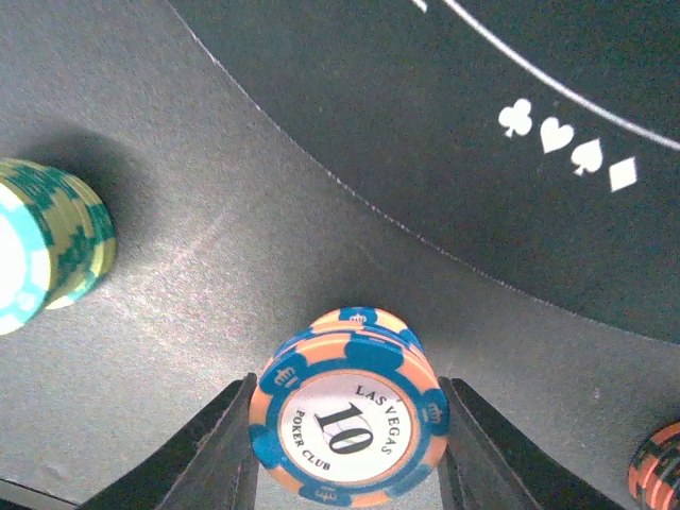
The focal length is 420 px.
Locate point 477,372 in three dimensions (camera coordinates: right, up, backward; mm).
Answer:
(43, -35, -125)

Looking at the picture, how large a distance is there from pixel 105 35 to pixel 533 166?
11.7 centimetres

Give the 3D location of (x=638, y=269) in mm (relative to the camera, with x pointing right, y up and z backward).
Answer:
(84, -4, -115)

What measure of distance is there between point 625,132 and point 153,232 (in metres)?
0.130

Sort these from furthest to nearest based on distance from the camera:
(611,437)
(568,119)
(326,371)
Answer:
1. (611,437)
2. (568,119)
3. (326,371)

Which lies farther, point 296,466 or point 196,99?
point 196,99

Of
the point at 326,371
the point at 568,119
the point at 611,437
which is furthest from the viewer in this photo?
the point at 611,437

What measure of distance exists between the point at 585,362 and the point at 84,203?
0.492 feet

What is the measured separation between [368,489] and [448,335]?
52 mm

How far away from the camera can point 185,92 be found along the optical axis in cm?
10.9

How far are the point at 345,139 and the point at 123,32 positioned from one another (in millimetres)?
64

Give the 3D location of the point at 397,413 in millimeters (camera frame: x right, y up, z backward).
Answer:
(12, -30, -80)

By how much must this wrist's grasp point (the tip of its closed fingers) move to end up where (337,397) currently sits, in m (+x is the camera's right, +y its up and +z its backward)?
(-0.002, 0.006, 0.016)

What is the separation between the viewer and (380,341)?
77 mm

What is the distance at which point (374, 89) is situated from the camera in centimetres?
10.6

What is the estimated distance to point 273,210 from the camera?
11.6 cm

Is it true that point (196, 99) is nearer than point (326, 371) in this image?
No

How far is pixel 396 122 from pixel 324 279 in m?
0.047

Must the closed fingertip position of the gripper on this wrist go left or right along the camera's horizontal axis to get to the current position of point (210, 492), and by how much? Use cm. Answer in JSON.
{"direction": "left", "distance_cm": 2.0}

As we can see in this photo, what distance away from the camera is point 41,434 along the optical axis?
5.28 inches

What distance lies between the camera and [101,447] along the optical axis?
0.442 feet

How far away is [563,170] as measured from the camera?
109 mm

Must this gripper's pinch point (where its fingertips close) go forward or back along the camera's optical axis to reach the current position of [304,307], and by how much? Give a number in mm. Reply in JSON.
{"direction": "forward", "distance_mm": 27}

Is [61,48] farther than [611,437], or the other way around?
[611,437]

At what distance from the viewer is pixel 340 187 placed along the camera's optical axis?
114mm

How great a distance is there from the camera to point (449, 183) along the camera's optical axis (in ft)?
0.364

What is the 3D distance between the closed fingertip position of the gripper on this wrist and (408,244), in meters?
0.046
